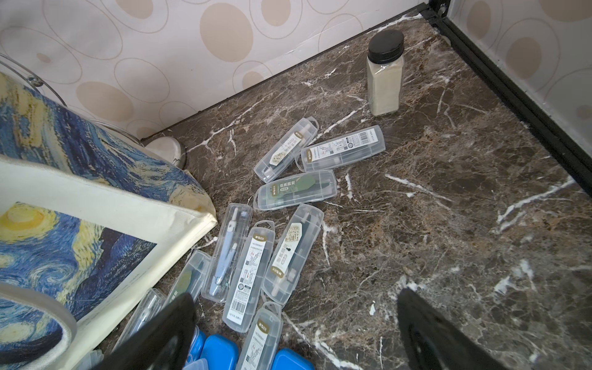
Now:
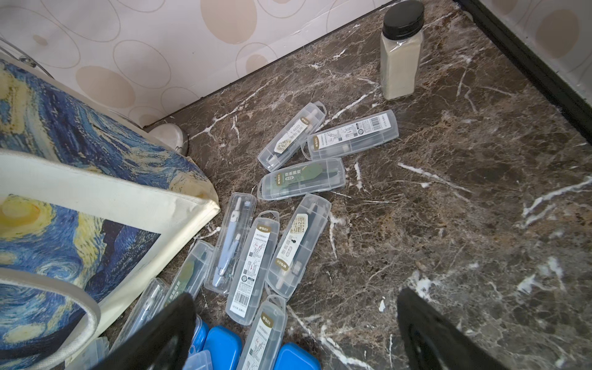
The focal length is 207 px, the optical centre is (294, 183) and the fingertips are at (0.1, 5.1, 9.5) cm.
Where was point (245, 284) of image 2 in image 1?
[242, 292]
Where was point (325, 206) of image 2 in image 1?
[318, 215]
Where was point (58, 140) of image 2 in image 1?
[71, 153]
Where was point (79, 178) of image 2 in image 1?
[88, 189]
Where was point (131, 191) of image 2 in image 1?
[134, 203]
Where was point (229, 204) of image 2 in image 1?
[226, 215]
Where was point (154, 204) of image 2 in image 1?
[154, 215]
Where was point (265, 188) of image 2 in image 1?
[261, 199]
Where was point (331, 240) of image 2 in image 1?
[324, 248]
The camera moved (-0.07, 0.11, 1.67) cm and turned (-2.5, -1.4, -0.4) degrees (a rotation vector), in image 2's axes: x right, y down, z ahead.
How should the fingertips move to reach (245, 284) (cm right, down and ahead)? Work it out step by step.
Same point in image 1: (242, 292)
Lens distortion: small
With the camera's turn undone = (242, 292) rotated by (2.5, 1.4, 0.4) degrees = (248, 280)
Shift in y = 280 − 284 = -4 px, too small to triangulate
Depth by eye ≈ 27.8 cm
Right of the camera ≈ -6.6 cm
Down from the camera ≈ 12.6 cm
From the fingertips = (right, down, depth) − fingertips = (-6.6, 12.6, 27.8) − (0.1, 5.1, 9.5) = (-6.7, 7.5, 18.3) cm
If I closed now, would that point be between the fingertips? no
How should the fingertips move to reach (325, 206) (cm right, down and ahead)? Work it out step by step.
Same point in image 1: (318, 215)
Lens distortion: small
With the camera's turn undone = (318, 215) rotated by (2.5, 1.4, 0.4) degrees = (323, 206)
Shift in x = 323 − 325 = -2 px, too small to triangulate
Depth by eye ≈ 28.0 cm
Right of the camera ≈ 4.1 cm
Down from the camera ≈ 2.8 cm
From the fingertips = (right, down, depth) − fingertips = (4.1, 2.8, 28.0) − (0.1, 5.1, 9.5) = (4.0, -2.3, 18.5) cm
If I closed now, would that point be between the fingertips? no
